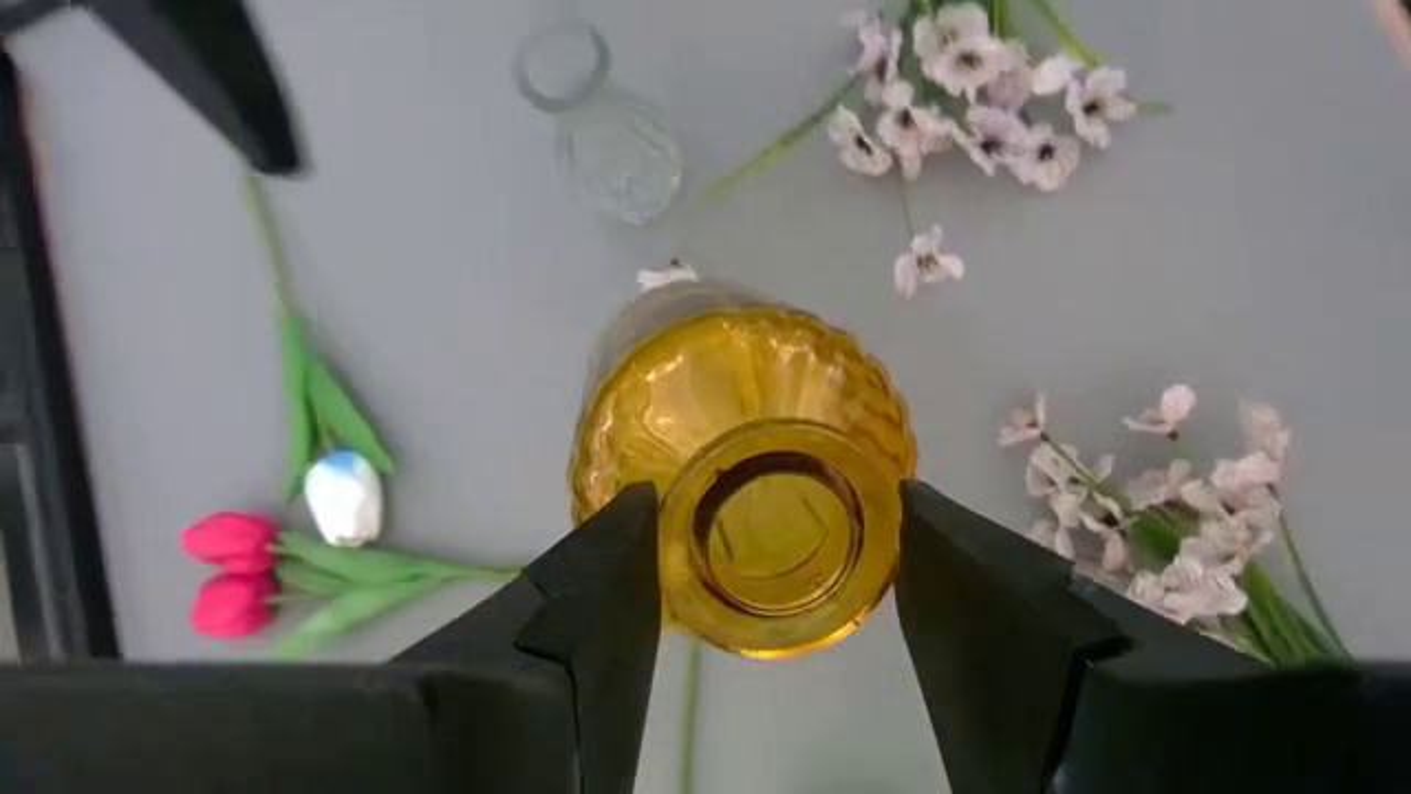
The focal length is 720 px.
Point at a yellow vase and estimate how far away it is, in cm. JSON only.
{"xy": [741, 404], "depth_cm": 10.9}
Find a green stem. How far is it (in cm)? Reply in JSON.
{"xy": [1090, 58], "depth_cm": 33.5}
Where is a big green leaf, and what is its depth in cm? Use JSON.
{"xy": [340, 417], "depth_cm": 37.4}
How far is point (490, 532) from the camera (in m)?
0.37
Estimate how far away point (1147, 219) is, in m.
0.33
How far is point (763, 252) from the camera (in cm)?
36.1
